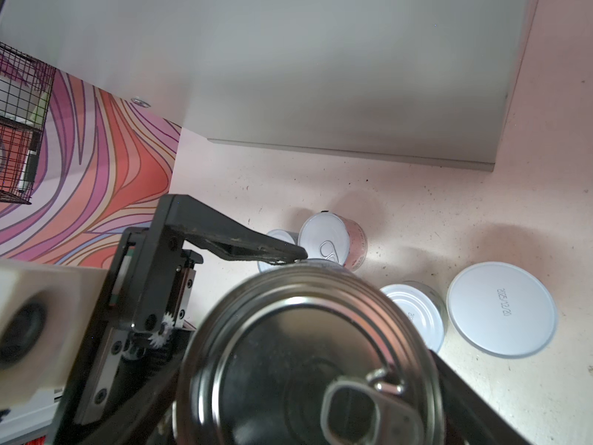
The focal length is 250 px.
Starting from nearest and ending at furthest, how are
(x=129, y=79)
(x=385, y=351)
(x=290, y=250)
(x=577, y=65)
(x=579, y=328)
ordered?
(x=385, y=351)
(x=290, y=250)
(x=579, y=328)
(x=577, y=65)
(x=129, y=79)

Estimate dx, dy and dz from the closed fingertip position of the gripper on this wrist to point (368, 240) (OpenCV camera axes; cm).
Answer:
(9.8, -2.6, 24.8)

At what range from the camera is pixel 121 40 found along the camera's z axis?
0.227 meters

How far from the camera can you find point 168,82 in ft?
0.969

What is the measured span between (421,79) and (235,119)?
0.269 meters

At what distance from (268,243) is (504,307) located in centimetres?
20.9

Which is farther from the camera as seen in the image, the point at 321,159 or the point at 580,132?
the point at 321,159

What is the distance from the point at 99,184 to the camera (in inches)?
24.45

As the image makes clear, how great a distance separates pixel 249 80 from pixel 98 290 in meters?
0.192

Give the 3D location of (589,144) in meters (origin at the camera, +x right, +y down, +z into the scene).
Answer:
(0.279, -0.070, 0.227)

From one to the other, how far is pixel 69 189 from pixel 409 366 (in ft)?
2.469

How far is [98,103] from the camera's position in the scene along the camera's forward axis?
23.46 inches

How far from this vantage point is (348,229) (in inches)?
11.95

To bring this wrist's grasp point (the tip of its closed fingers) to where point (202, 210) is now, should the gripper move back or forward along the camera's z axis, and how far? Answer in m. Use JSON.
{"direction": "forward", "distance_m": 0.051}

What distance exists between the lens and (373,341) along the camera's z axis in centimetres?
8.0

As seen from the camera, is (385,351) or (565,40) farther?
(565,40)

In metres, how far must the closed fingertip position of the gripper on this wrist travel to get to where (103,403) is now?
0.106

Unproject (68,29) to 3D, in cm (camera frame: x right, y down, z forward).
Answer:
(-20.7, -16.6, 23.4)

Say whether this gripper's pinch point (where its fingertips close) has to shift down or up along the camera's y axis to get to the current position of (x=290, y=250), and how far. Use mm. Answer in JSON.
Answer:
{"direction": "up", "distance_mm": 34}

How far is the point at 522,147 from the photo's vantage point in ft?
0.840

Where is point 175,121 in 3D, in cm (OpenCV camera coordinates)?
(-23.0, -18.1, 48.3)

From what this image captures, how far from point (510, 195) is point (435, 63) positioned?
7.79 inches

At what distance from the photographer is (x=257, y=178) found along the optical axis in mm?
489

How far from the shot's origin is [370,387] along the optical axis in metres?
0.080

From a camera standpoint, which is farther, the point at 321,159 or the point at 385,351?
the point at 321,159

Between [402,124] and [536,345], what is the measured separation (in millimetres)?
202

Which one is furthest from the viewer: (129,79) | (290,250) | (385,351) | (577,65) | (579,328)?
(129,79)
